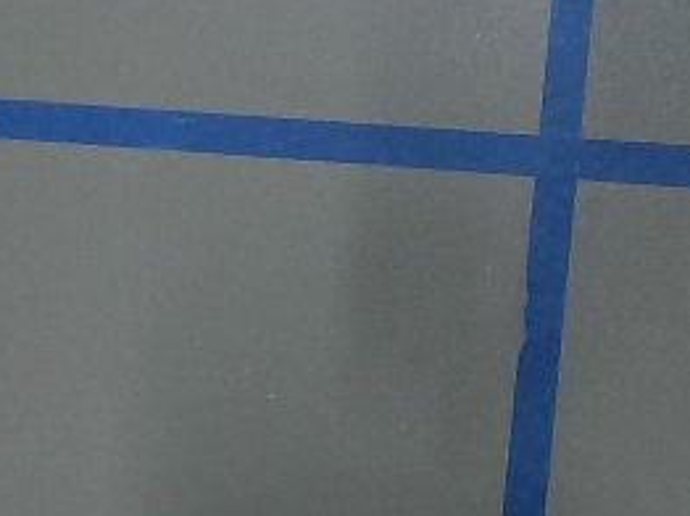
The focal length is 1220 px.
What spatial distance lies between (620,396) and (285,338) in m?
0.080

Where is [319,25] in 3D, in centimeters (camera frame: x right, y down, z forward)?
(-0.6, -5.6, 29.5)

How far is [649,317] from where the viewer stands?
272 millimetres

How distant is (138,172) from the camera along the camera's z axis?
0.302 metres

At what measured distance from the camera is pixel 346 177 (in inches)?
11.44

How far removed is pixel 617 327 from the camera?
27.3 cm

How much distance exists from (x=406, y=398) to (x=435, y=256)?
0.034 metres

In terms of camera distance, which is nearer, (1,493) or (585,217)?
(585,217)

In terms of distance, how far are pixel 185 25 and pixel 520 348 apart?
0.370 feet

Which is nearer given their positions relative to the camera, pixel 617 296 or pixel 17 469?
pixel 617 296

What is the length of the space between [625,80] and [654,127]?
0.013 m

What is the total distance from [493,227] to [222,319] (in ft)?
0.223

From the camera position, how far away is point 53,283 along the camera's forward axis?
305 millimetres

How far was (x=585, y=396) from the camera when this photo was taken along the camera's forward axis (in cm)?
27.4

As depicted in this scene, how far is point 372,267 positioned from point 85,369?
0.073 metres

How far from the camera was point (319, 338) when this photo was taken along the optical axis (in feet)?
0.948

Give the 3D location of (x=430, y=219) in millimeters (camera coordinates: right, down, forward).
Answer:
(20, -9, 285)

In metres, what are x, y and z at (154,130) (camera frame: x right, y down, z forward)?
(-0.045, -0.031, 0.302)

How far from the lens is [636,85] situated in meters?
0.276

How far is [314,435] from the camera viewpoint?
288 millimetres
